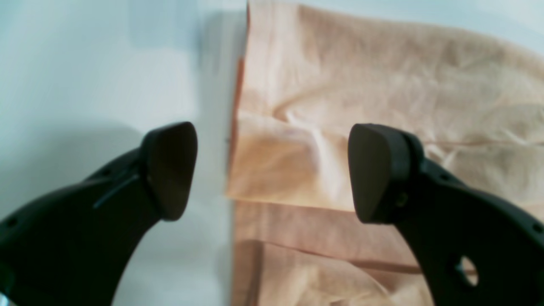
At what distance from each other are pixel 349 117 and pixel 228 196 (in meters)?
0.093

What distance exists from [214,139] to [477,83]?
0.175 m

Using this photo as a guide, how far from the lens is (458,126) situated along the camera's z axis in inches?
5.77

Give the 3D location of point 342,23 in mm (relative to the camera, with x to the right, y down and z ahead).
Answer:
(43, -87, 151)

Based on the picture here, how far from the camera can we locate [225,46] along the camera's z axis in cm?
15.5

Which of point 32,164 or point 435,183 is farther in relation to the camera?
point 32,164

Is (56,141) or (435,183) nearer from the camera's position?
(435,183)

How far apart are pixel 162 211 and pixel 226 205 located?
71 mm

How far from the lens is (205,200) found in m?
0.148

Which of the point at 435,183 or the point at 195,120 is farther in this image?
the point at 195,120

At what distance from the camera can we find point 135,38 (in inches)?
6.21

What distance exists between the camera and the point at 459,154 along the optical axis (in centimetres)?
14.5

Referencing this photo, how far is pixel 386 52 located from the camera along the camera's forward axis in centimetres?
15.0

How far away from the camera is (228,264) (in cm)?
14.5

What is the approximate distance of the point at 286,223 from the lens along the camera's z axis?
14.6cm

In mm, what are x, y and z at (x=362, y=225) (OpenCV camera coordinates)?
(54, 44, 144)

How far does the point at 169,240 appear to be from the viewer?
14.8 centimetres

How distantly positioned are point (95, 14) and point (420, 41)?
22.2 cm

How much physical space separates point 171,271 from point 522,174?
23.1 centimetres

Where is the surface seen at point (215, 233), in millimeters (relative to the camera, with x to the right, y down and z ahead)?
(-39, 49, 147)

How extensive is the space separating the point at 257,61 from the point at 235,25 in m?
0.031
